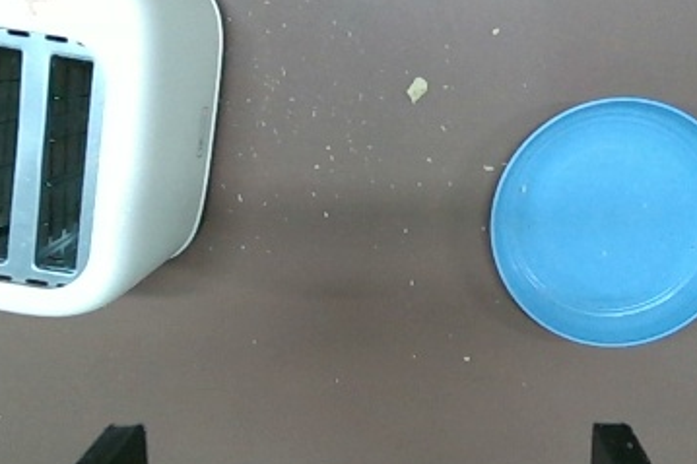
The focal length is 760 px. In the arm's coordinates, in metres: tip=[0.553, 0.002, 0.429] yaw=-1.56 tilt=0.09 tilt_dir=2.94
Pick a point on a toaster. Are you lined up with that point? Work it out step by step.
Toaster: pixel (63, 132)
Spot straight below the gripper: (418, 136)
Gap right in the image: about -0.217 m
Gap up in the image: about 0.026 m
Image right, in the arm's axes = (cos(yaw), sin(yaw)) = (cos(-1.56), sin(-1.56)) = (0.011, -1.000)
Image up, in the arm's axes = (-sin(yaw), cos(yaw)) = (1.000, 0.011)
Move = gap right * image right + gap up * image up = -0.217 * (0.011, -1.000) + 0.026 * (1.000, 0.011) = (0.024, 0.217) m
New position = tip + move = (0.553, 0.002) + (0.024, 0.217) = (0.577, 0.219) m
Distance to move = sqrt(0.024^2 + 0.217^2) = 0.218 m
Lined up (within 0.02 m)? 0.218 >= 0.02, so no
